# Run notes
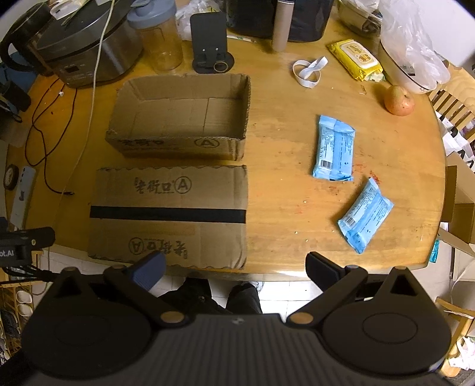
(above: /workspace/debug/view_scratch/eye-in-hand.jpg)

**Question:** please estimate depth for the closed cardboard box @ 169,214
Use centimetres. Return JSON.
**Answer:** {"value_cm": 27.5}

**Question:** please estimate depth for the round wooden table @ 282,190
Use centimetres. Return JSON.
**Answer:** {"value_cm": 37.1}

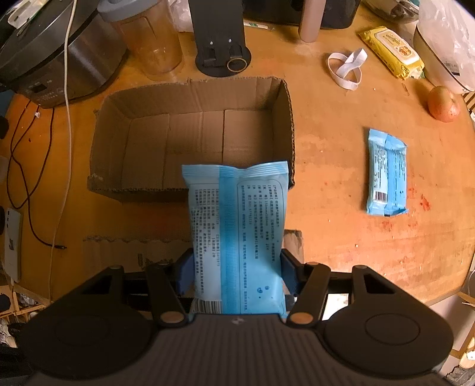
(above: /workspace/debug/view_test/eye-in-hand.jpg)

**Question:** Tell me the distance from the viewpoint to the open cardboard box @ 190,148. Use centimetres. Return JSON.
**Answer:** {"value_cm": 29.2}

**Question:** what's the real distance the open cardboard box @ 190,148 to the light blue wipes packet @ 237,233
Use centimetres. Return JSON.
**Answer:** {"value_cm": 19.5}

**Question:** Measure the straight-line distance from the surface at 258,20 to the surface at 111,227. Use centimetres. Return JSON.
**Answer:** {"value_cm": 45.6}

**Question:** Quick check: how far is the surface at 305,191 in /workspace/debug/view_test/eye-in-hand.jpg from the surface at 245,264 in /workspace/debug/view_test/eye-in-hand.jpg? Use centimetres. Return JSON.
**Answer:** {"value_cm": 18.5}

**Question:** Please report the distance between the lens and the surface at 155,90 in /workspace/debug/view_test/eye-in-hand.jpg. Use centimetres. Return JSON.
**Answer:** {"value_cm": 24.0}

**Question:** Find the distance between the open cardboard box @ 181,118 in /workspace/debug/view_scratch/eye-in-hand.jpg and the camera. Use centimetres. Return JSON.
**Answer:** {"value_cm": 39.1}

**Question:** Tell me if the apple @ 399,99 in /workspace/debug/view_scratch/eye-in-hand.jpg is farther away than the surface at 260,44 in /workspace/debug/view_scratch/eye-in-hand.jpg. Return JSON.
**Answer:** {"value": false}

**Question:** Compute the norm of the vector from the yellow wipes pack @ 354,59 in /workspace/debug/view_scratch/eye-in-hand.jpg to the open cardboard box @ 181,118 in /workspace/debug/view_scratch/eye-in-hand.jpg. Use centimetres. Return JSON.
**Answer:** {"value_cm": 43.0}

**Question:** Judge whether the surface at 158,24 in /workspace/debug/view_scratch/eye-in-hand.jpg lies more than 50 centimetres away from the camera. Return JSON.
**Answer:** {"value": false}

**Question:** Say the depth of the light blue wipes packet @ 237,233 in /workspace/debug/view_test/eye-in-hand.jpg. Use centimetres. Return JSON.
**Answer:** {"value_cm": 13.1}

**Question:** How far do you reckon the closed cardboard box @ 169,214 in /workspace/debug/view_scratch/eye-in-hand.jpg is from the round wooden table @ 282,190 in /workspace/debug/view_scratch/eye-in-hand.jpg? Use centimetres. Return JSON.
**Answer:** {"value_cm": 19.5}

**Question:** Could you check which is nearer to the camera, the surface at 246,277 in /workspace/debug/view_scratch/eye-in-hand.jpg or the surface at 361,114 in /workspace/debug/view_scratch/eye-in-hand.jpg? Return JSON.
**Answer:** {"value": "surface at 246,277 in /workspace/debug/view_scratch/eye-in-hand.jpg"}

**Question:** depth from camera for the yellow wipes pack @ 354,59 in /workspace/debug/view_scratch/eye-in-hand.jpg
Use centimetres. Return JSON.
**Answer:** {"value_cm": 39.3}

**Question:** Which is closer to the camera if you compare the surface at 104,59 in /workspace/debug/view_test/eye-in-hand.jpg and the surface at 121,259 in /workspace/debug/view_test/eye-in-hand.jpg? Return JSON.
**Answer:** {"value": "surface at 121,259 in /workspace/debug/view_test/eye-in-hand.jpg"}

